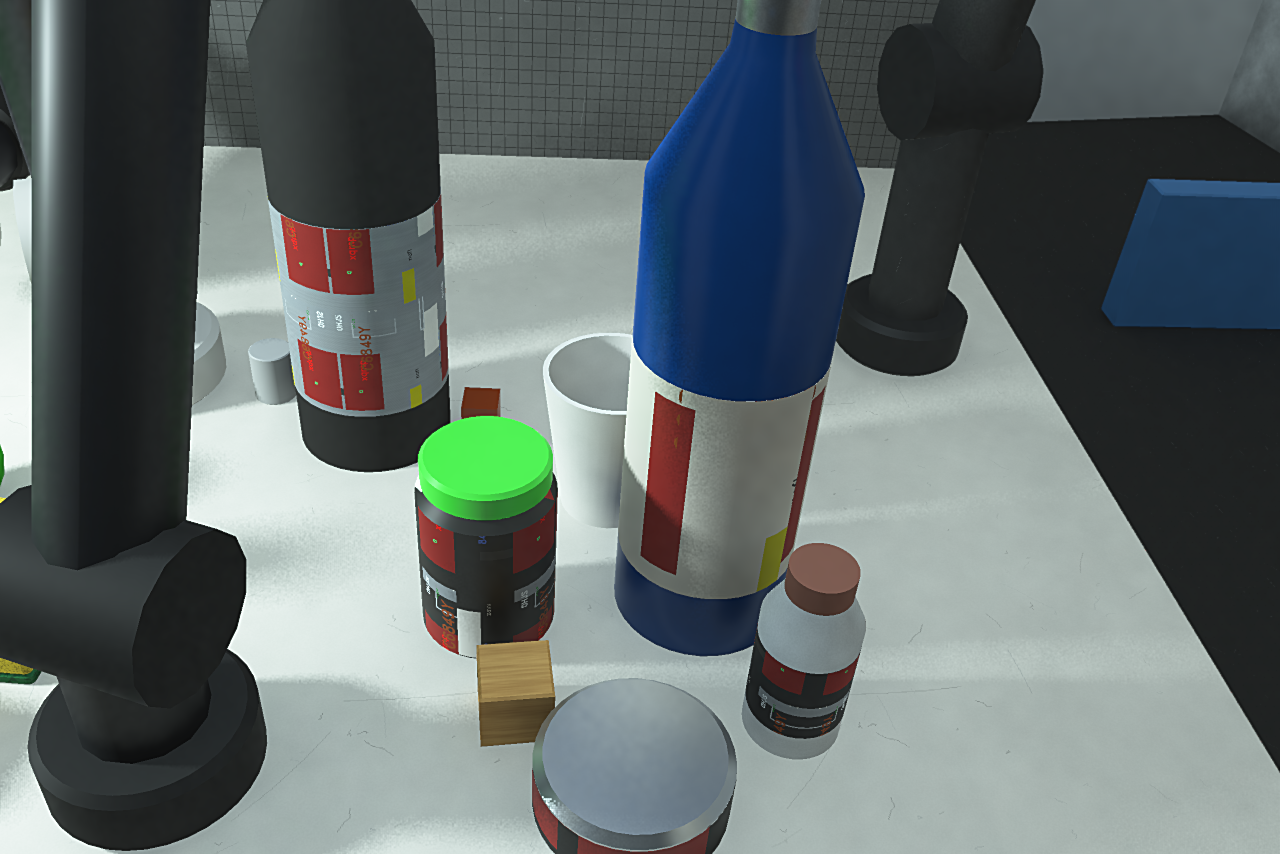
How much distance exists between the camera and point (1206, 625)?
6.202 ft

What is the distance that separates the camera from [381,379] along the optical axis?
2.030 ft

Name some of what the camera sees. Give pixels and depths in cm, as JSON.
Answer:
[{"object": "cube", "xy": [513, 691], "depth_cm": 49.5}, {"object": "bottle", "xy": [733, 334], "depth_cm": 44.9}]

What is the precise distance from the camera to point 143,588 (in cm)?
39.4

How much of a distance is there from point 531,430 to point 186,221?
7.45 inches

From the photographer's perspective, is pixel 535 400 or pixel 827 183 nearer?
pixel 827 183

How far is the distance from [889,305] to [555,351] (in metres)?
0.262

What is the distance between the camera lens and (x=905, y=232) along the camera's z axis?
72.8cm

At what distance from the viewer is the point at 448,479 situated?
0.493 m

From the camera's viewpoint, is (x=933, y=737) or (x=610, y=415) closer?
(x=933, y=737)

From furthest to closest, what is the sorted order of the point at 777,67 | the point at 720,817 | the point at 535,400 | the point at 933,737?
the point at 535,400, the point at 933,737, the point at 720,817, the point at 777,67

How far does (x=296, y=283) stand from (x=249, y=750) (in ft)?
0.783

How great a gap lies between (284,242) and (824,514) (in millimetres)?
328

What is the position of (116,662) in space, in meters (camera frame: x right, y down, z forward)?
(-0.181, 0.081, 0.394)

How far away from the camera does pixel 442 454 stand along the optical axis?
1.661 ft

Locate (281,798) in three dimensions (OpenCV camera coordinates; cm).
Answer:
(-15.2, 15.7, 48.3)

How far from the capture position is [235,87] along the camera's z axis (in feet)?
3.129

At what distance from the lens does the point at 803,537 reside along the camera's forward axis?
2.085 ft
